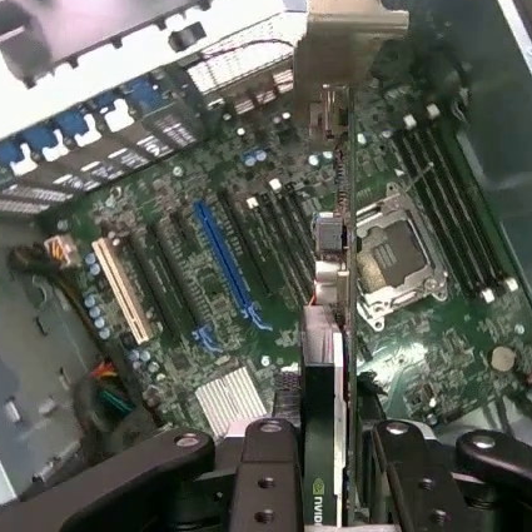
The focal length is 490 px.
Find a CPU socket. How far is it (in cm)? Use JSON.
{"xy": [401, 269], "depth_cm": 38.9}
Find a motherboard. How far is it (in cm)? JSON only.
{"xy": [193, 249], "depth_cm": 38.9}
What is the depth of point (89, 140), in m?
0.285
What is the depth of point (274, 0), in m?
0.241
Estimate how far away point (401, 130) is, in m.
0.390
